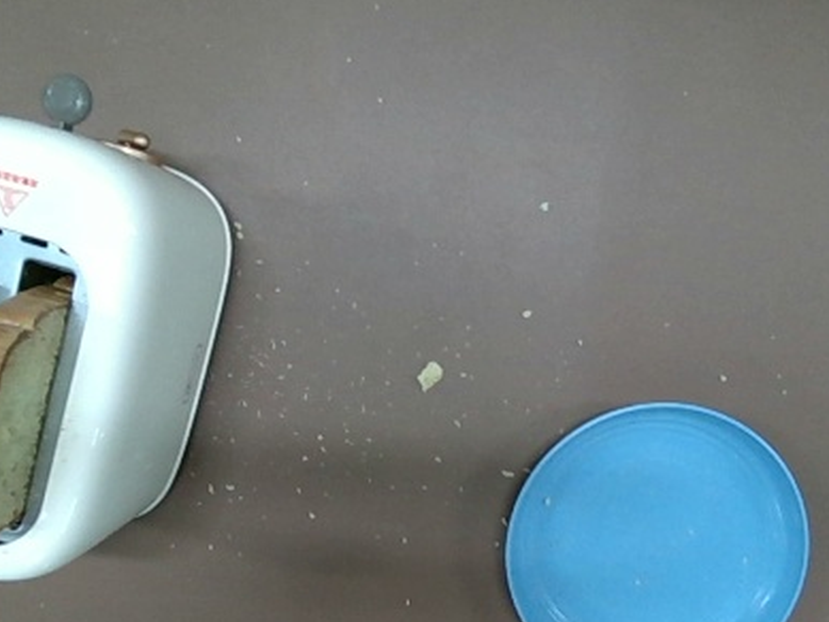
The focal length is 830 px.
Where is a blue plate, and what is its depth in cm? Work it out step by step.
Location: (659, 527)
Endpoints: (506, 549), (806, 549)
Size in the image = 806 − 506 = 300 px
True size ≈ 19.5 cm
Distance = focal length × true size / size in the image = 830 × 19.5 / 300 = 54.0 cm
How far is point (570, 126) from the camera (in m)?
0.523
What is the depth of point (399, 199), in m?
0.530
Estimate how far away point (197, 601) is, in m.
0.568
